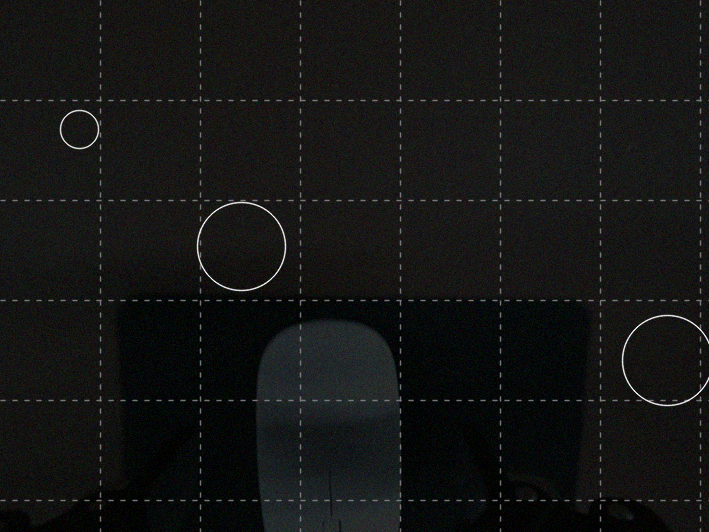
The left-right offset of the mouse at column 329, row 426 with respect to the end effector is 0.1 cm to the left.
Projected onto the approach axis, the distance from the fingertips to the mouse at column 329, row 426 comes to 0.8 cm.
